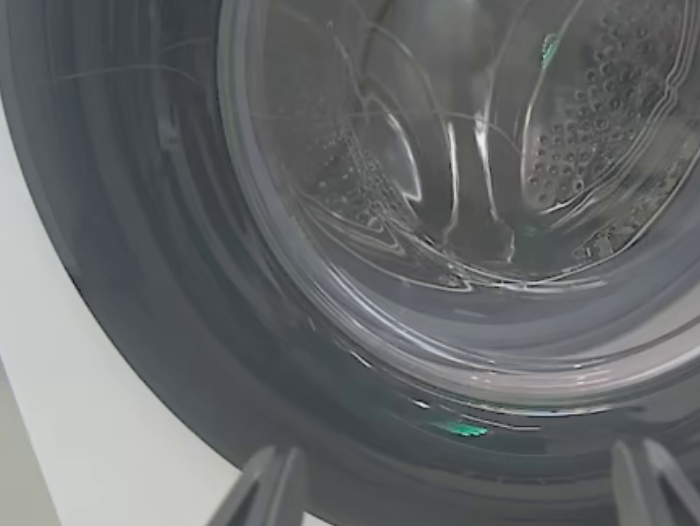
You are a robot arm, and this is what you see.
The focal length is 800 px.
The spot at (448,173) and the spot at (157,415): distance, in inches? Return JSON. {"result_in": 8.5}
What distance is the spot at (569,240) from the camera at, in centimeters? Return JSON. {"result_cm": 45.5}
